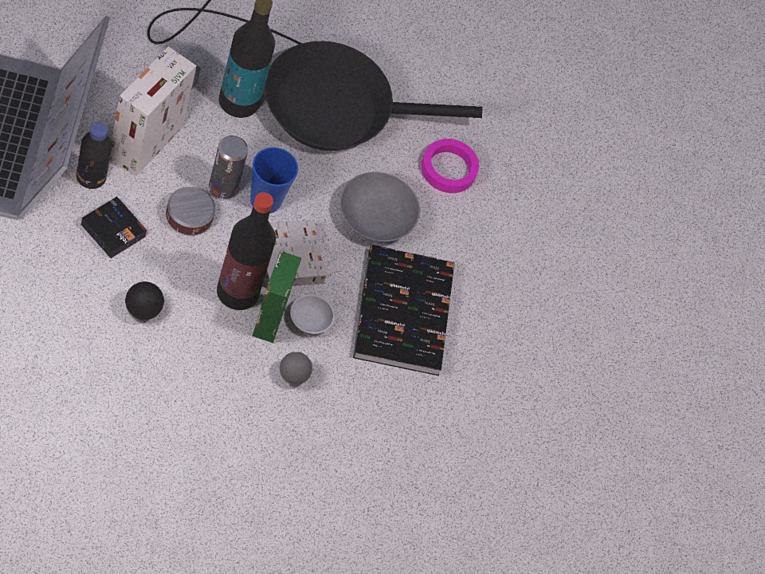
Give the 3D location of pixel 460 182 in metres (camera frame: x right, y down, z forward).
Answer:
(0.144, -0.192, 4.246)

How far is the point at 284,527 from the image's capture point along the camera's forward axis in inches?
151.64

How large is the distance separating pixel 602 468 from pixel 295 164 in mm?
758

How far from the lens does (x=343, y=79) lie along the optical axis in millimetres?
4336

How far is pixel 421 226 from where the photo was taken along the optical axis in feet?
13.81

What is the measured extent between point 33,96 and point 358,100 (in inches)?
23.72

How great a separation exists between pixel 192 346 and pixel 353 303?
0.30 m

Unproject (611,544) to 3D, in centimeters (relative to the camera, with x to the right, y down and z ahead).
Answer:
(39.2, 43.9, 395.7)

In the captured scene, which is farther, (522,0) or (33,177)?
(522,0)

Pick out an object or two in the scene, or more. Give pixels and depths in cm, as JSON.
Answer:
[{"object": "bowl", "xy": [312, 314], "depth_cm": 406.5}]

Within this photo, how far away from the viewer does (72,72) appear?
411.5 centimetres

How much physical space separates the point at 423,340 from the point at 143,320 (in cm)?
49.1

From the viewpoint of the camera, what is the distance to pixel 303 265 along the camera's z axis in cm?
408.1

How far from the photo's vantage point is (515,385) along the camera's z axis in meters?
4.08

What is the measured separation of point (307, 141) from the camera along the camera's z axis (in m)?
4.20

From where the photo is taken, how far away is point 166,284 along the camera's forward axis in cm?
404.2

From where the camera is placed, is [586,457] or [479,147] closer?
[586,457]
